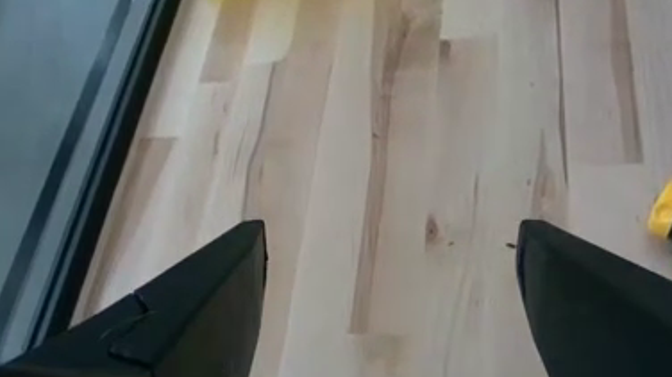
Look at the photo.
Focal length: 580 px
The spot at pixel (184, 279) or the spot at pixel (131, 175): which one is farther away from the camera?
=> spot at pixel (131, 175)
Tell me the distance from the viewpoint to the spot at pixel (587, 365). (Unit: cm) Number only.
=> 8.4
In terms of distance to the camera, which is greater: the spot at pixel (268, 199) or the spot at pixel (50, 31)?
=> spot at pixel (50, 31)
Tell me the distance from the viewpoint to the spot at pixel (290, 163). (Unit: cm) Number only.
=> 44.3
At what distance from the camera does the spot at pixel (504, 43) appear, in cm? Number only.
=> 41.7
